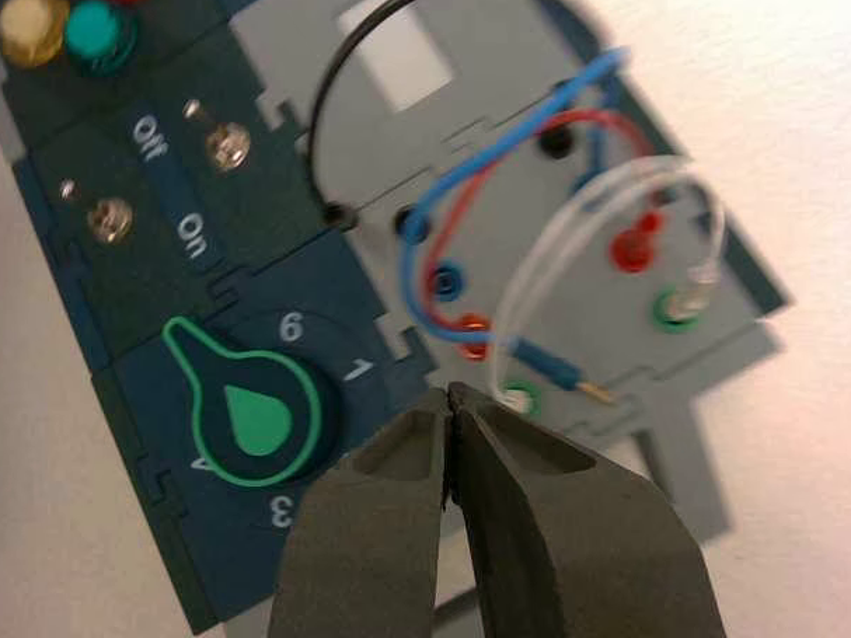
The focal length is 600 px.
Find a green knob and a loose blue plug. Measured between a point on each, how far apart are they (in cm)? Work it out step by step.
Green knob: pixel (250, 417), depth ≈ 17.9 cm
Loose blue plug: pixel (554, 362), depth ≈ 17.3 cm
Difference in the image plane ≈ 9.1 cm
Depth difference = 17.9 - 17.3 = 0.6 cm
Distance = sqrt(difference in the image plane^2 + depth difference^2) = sqrt(9.1^2 + 0.6^2) = 9.1 cm
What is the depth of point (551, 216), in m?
0.192
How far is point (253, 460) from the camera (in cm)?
17.7
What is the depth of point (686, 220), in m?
0.183
